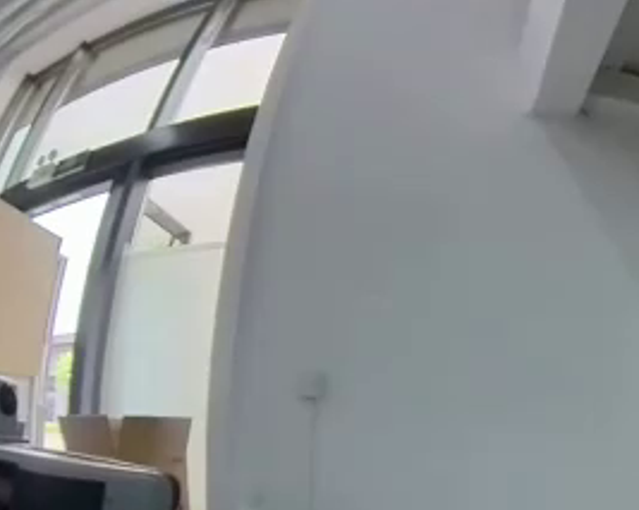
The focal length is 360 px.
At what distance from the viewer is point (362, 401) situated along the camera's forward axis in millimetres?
1090

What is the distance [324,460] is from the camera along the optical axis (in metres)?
1.044

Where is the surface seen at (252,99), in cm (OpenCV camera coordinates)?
(-42.4, -93.8, 235.8)

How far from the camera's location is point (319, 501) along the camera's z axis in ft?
3.251

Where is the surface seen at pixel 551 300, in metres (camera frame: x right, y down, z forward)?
(0.758, 0.109, 1.046)

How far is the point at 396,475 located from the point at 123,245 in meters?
1.955

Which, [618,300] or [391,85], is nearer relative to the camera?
[618,300]

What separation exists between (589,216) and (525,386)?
708mm

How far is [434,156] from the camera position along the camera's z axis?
1416 millimetres

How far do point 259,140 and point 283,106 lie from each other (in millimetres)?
205

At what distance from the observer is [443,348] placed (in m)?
1.083

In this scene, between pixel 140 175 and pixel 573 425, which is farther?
pixel 140 175

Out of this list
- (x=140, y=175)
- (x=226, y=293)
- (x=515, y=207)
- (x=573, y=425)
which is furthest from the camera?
(x=140, y=175)

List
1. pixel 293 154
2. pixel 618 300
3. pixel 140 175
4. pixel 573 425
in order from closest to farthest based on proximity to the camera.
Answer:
pixel 573 425 → pixel 618 300 → pixel 293 154 → pixel 140 175

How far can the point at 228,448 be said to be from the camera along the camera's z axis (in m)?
1.146

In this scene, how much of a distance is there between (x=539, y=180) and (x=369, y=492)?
4.222 ft

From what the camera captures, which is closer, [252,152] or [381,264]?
[381,264]

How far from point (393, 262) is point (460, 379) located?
0.467 meters

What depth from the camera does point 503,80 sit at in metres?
1.529

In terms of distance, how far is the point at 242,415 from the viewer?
3.924 ft

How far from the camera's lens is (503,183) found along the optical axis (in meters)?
1.289

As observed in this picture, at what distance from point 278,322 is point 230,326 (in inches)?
7.08

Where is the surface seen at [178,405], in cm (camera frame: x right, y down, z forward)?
(-68.4, 63.9, 161.8)
